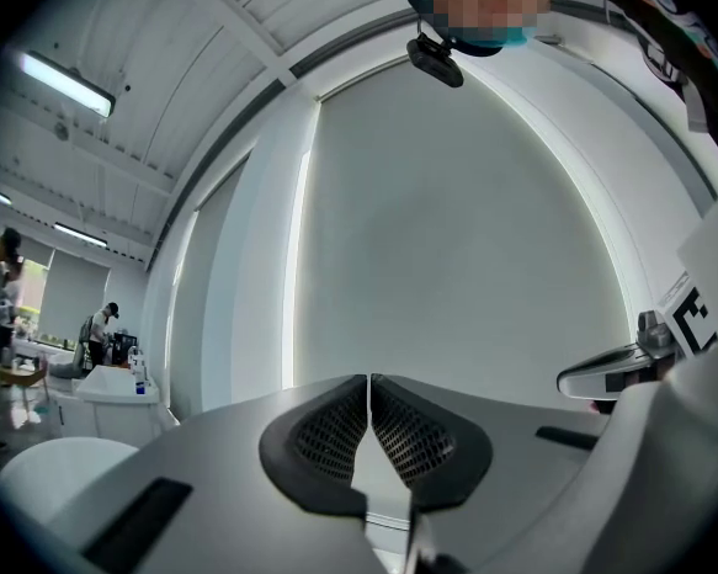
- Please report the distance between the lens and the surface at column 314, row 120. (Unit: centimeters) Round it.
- Close to 83 cm.
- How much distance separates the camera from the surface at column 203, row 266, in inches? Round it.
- Its depth is about 45 in.
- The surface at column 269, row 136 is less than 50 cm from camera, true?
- no
